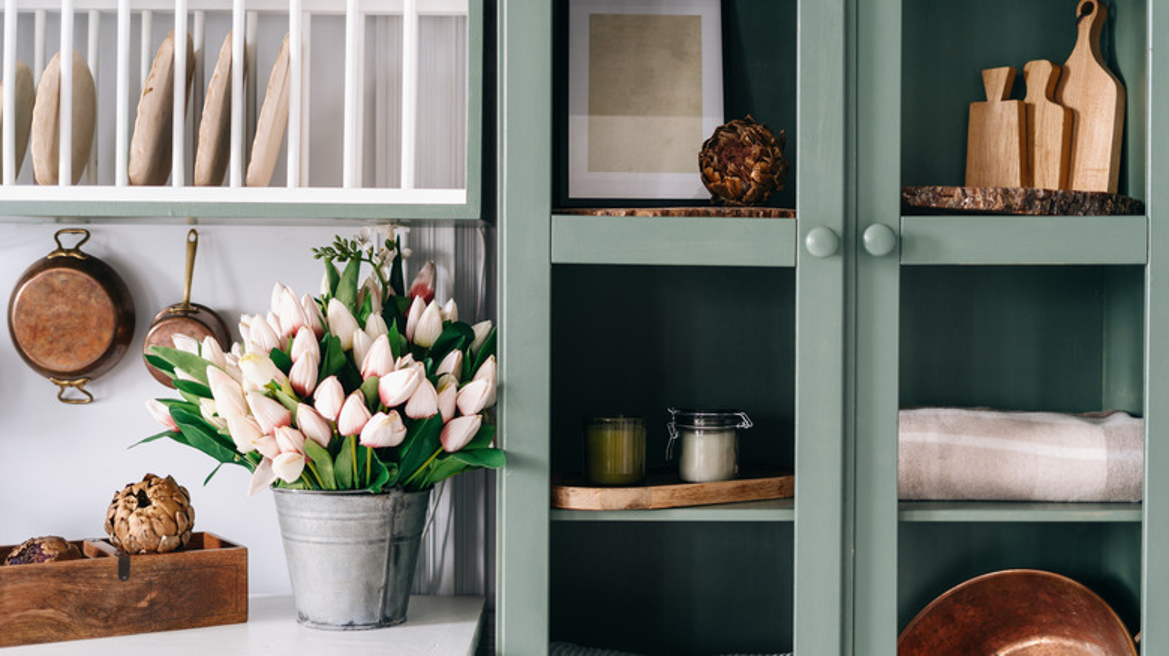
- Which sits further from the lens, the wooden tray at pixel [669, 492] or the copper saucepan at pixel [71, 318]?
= copper saucepan
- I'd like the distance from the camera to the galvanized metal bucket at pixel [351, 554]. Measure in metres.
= 1.85
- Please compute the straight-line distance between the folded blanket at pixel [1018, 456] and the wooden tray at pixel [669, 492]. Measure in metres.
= 0.48
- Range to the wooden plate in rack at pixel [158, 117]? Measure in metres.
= 1.96
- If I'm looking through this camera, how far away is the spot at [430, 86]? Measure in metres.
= 2.16
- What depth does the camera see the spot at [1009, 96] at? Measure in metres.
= 2.08
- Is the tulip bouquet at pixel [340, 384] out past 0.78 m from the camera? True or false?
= true
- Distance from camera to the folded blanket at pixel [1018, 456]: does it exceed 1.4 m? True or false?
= true
